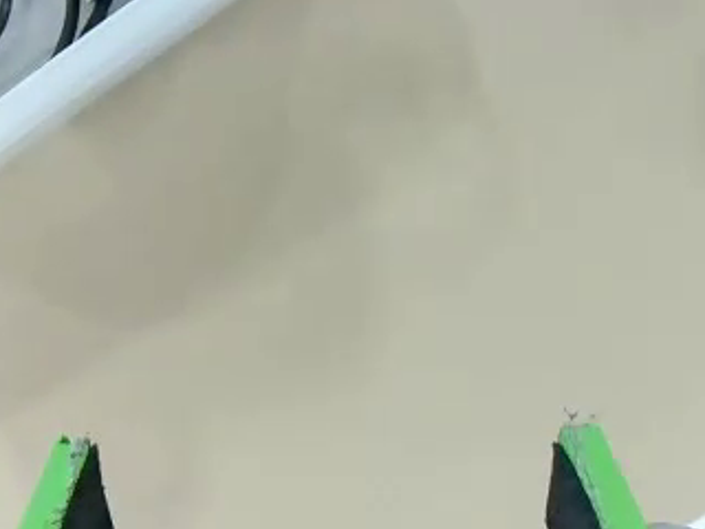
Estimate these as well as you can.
Can you tell how far the spot at pixel (84, 210) is from the camera (centimeters)?
=> approximately 37.5 cm
I'd like to know the distance between the spot at pixel (545, 208) and the spot at pixel (582, 106). Answer in centimeters.
=> approximately 5.2 cm
What's the depth to the spot at pixel (545, 208) (centimeters)?
=> approximately 37.3 cm
Tell me the distance from the viewpoint to the spot at pixel (417, 349). Answer in centimeters.
=> approximately 38.0 cm
